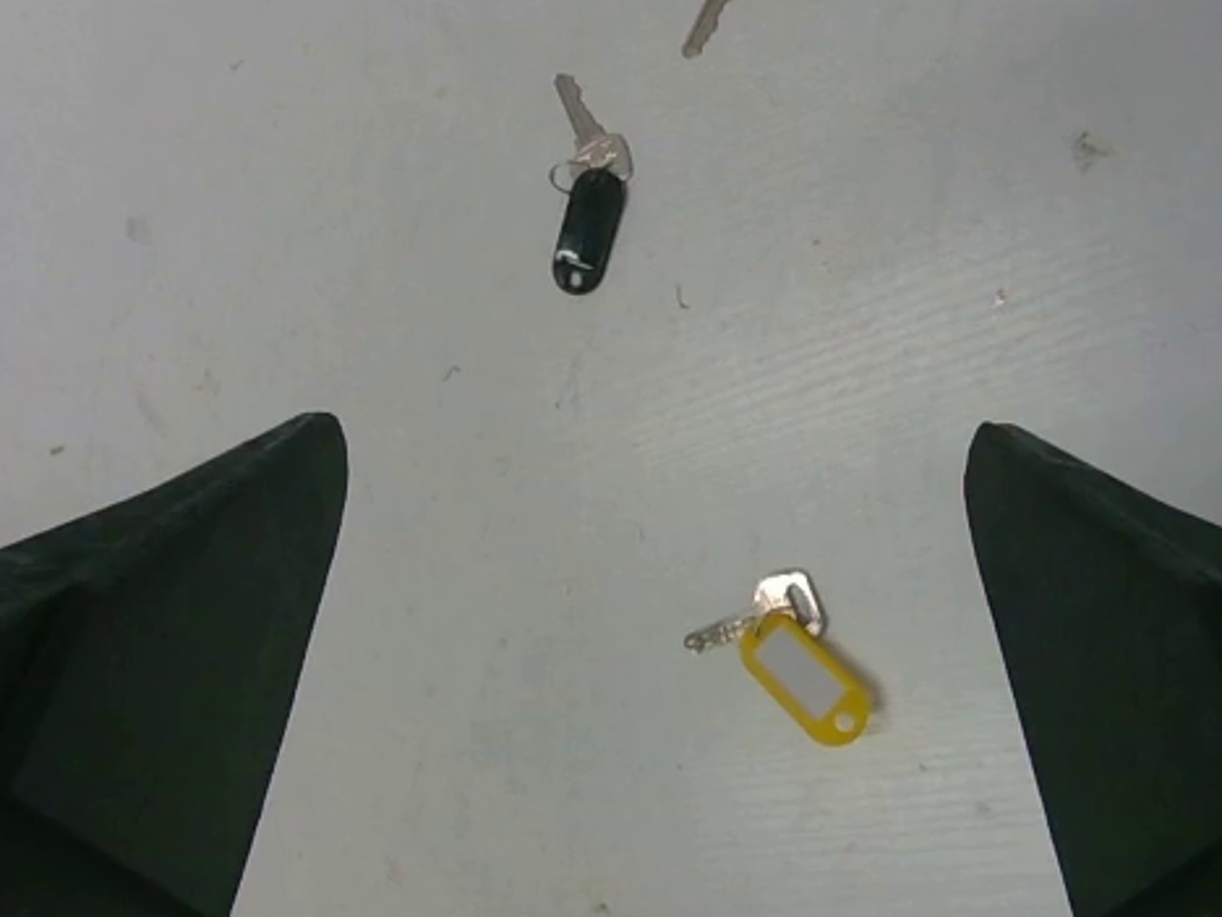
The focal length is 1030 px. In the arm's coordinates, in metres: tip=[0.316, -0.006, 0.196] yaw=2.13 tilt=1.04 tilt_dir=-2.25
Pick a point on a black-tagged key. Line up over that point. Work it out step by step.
Black-tagged key: pixel (596, 194)
Spot straight below the gripper: (965, 418)
Error right in the picture ≈ -0.135 m
Error up in the picture ≈ 0.082 m
Picture right, in the arm's axes = (cos(yaw), sin(yaw)) = (cos(2.13), sin(2.13)) = (-0.531, 0.848)
Picture up, in the arm's axes = (-sin(yaw), cos(yaw)) = (-0.848, -0.531)
Move = error right × picture right + error up × picture up = -0.135 × (-0.531, 0.848) + 0.082 × (-0.848, -0.531) = (0.002, -0.158) m
New position = tip + move = (0.316, -0.006) + (0.002, -0.158) = (0.318, -0.164) m
Length of the move = √(0.002² + (-0.158)²) = 0.158 m
Lined up already (within 0.02 m)? 0.158 ≥ 0.02, so no
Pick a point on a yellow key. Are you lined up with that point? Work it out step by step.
Yellow key: pixel (829, 704)
Spot straight below the gripper: (965, 418)
Error right in the picture ≈ -0.041 m
Error up in the picture ≈ -0.090 m
Picture right, in the arm's axes = (cos(yaw), sin(yaw)) = (cos(2.13), sin(2.13)) = (-0.531, 0.848)
Picture up, in the arm's axes = (-sin(yaw), cos(yaw)) = (-0.848, -0.531)
Move = error right × picture right + error up × picture up = -0.041 × (-0.531, 0.848) + (-0.090) × (-0.848, -0.531) = (0.098, 0.013) m
New position = tip + move = (0.316, -0.006) + (0.098, 0.013) = (0.414, 0.007) m
Length of the move = √(0.098² + 0.013²) = 0.099 m
Lined up (within 0.02 m)? 0.099 ≥ 0.02, so no
